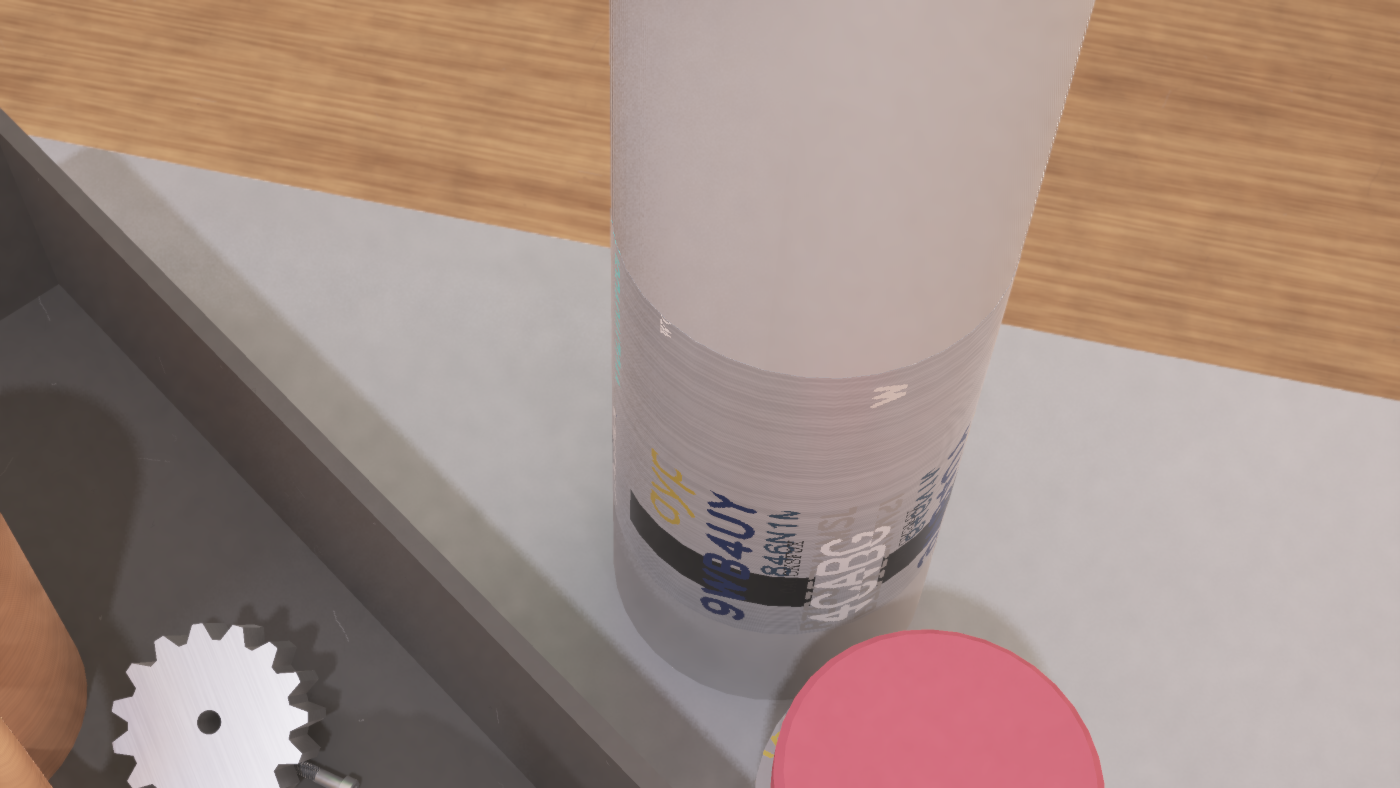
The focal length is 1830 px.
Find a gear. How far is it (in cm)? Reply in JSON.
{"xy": [209, 690], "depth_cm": 45.2}
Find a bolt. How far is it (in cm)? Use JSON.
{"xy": [324, 776], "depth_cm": 47.0}
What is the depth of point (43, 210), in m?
0.514
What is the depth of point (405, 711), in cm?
48.6
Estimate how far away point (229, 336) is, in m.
0.555
